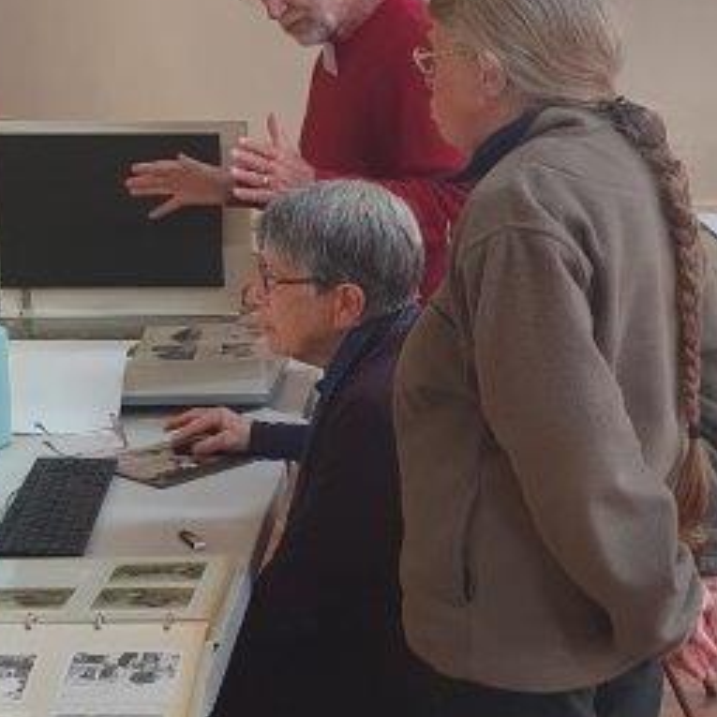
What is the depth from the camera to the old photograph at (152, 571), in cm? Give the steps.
Opposite edges: (113, 570), (205, 570)
Actual size parallel to the image plane ≈ 10.6 cm
Size in pixels = 205 - 113 = 92 px
Focal length ≈ 1520 px
Depth = focal length * actual size / size in pixels = 1520 * 10.6 / 92 = 175.1 cm
